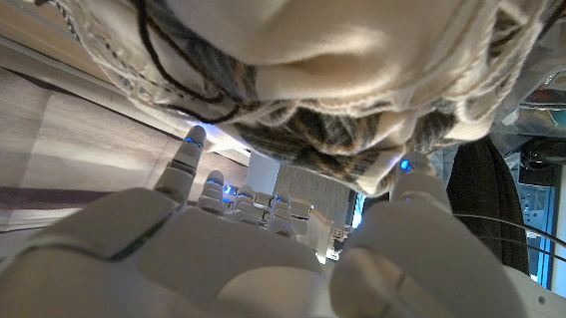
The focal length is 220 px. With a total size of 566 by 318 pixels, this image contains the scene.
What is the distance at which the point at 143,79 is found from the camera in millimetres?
149

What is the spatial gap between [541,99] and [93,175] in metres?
1.835

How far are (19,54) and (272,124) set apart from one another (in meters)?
0.502

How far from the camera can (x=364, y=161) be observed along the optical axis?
0.453 feet

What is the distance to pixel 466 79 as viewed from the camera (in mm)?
104

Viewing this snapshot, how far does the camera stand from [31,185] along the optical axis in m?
0.378

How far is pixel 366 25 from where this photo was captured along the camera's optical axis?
3.25 inches

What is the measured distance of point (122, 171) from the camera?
0.517 metres

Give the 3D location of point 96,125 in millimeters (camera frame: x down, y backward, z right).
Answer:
(-62, -446, -374)

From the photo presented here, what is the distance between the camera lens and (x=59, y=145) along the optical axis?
0.405 m

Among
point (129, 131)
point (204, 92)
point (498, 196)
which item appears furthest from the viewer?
point (498, 196)

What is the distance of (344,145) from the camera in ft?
0.414

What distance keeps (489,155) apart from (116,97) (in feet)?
5.613

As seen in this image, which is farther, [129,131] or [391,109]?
[129,131]

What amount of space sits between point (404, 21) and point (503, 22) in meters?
0.067

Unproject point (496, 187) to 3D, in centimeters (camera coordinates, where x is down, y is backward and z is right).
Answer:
(14.2, -115.3, 111.5)

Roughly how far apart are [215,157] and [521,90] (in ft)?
4.665

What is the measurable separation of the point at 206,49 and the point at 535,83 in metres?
1.464

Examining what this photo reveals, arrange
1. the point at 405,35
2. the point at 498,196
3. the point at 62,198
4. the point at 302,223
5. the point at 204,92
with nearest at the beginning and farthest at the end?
the point at 405,35 < the point at 204,92 < the point at 302,223 < the point at 62,198 < the point at 498,196

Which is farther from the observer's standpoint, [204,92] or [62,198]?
[62,198]

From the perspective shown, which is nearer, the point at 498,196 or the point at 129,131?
the point at 129,131

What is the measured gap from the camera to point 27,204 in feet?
1.235

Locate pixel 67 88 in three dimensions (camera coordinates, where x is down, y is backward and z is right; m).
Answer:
(-0.117, -0.403, -0.388)
